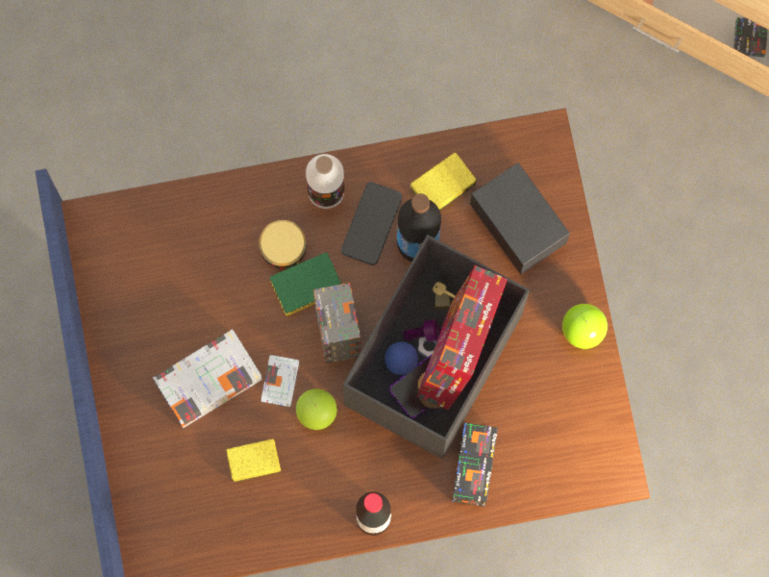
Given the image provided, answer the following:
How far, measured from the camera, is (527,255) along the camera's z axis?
4357 mm

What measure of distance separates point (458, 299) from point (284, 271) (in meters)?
0.361

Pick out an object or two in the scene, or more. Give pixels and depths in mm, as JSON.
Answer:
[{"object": "sponge", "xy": [253, 460], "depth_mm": 4327}]

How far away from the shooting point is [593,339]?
434.6cm

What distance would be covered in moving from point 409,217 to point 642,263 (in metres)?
1.266

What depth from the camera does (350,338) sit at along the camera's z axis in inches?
166.17

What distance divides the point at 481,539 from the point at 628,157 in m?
0.910

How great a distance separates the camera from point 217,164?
5415mm

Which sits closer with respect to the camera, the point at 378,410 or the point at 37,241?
the point at 378,410

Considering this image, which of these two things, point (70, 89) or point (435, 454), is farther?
point (70, 89)

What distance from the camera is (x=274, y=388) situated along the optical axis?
14.388 ft

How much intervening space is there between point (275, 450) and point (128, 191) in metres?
0.554

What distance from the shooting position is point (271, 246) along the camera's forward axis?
4405 mm

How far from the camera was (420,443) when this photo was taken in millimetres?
4325

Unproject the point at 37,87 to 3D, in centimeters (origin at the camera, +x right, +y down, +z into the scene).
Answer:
(-77.4, -44.9, 545.1)

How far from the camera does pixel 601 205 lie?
5.398 m

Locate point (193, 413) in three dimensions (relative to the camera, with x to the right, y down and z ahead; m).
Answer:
(-0.337, 0.220, 4.316)
